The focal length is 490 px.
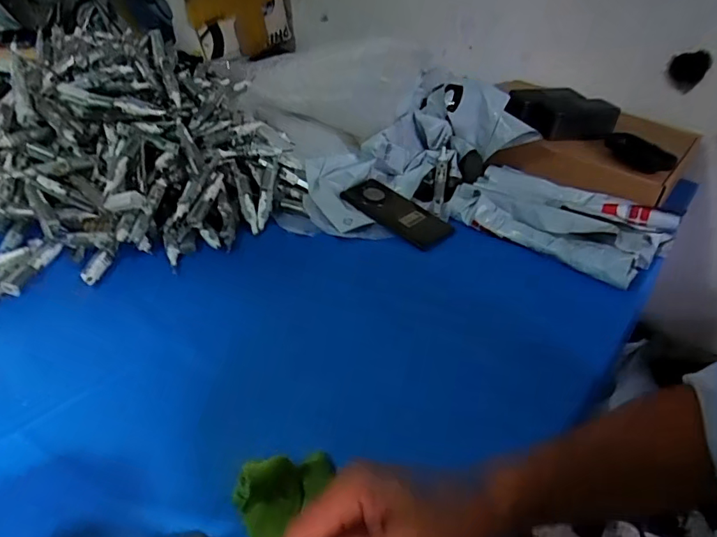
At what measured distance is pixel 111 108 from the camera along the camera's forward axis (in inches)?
28.67

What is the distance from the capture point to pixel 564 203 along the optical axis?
0.683m

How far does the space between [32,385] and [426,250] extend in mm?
465

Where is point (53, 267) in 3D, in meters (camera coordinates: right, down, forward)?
(-0.367, -0.001, 0.614)

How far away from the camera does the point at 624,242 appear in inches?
24.23

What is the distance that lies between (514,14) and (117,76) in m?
0.716

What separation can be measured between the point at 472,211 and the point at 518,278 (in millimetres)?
118

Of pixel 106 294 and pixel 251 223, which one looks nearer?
pixel 106 294

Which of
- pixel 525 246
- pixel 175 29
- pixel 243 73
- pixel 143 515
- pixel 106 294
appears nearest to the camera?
pixel 143 515

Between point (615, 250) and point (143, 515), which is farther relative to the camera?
point (615, 250)

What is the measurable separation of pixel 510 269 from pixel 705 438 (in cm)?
34.7

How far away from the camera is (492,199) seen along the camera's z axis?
70.0 cm

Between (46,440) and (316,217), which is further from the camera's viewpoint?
(316,217)

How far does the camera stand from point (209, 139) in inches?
29.23

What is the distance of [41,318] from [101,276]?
0.256ft

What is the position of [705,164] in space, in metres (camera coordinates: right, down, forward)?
(0.639, -0.192, 0.878)

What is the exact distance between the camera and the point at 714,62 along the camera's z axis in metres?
0.784

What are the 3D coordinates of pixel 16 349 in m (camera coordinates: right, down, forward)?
(-0.342, 0.081, 0.512)

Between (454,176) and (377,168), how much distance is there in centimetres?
12.3

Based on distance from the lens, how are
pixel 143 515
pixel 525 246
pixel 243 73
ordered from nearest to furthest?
pixel 143 515 → pixel 525 246 → pixel 243 73

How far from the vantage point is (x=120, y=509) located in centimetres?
38.7

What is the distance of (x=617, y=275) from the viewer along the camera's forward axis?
611mm

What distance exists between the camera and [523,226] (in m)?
0.665
